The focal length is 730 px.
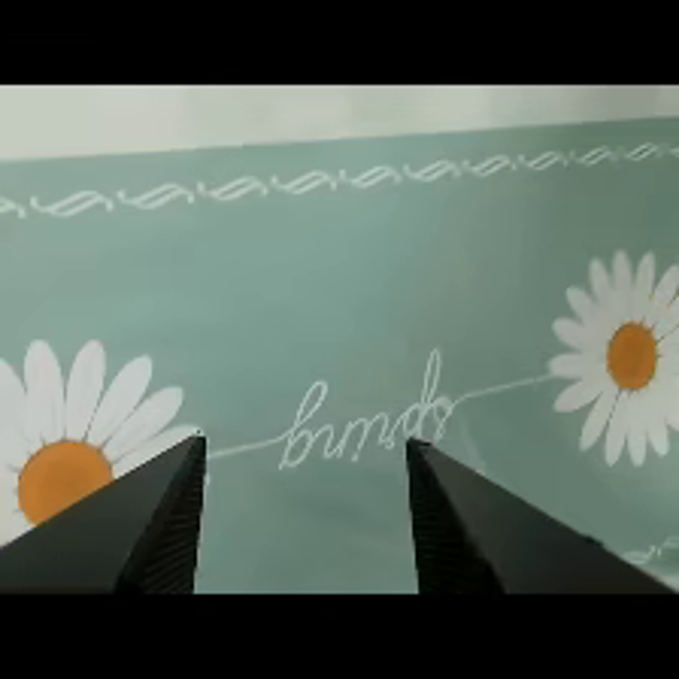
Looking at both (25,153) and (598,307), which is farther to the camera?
(598,307)

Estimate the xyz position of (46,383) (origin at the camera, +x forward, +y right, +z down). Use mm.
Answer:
(297, -110, 13)

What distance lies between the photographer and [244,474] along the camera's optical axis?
1.084 feet

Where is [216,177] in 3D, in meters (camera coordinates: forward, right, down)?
(0.323, -0.044, -0.077)

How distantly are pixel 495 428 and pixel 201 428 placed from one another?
158 mm

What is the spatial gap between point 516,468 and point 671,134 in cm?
21.5

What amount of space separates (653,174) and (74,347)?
33.2cm

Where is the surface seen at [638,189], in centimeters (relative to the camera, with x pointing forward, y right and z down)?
(41.5, 18.3, -9.2)

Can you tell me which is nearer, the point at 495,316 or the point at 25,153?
the point at 25,153

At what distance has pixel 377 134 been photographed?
0.352m

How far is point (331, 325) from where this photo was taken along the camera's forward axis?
1.136 feet

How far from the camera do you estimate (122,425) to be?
309 mm

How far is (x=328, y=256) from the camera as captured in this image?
345mm

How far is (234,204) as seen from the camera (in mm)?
326

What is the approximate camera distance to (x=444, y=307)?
14.56 inches

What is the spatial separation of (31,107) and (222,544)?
0.662 ft

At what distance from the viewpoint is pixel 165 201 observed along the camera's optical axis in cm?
31.4

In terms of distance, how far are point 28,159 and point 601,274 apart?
301mm

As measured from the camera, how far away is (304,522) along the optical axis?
0.343 m
